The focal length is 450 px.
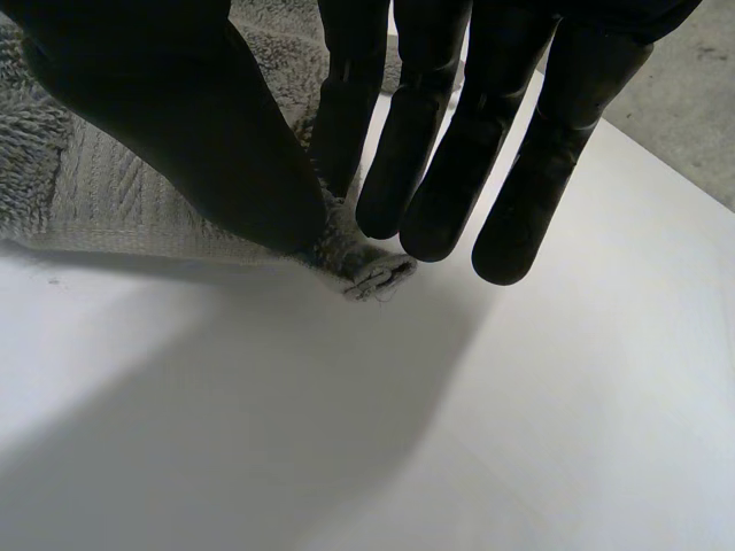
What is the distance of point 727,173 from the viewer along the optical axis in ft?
1.678

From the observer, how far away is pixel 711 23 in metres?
0.466

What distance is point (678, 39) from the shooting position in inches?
19.08

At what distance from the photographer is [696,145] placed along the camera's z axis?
51.6 cm

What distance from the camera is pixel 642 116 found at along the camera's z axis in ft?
1.748
